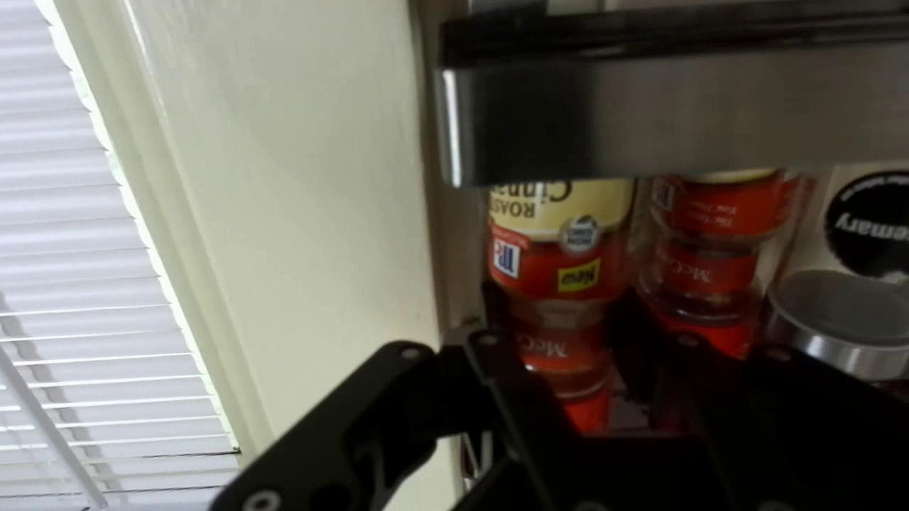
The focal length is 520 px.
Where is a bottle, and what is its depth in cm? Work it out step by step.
Pixel: (554, 270)
Endpoints: (491, 300), (607, 305)
Span in the image = sqrt((607 - 491)^2 + (305 - 300)^2) = 116 px
Physical span: about 3.4 cm
Distance from the camera = focal length * physical span / span in the image = 520 * 3.4 / 116 = 15.2 cm
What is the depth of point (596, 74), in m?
0.103
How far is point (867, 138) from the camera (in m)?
0.110
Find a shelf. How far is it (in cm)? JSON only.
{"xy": [675, 114], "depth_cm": 10.7}
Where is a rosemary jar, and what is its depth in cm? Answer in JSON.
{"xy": [845, 306], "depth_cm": 16.5}
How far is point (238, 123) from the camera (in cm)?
16.9
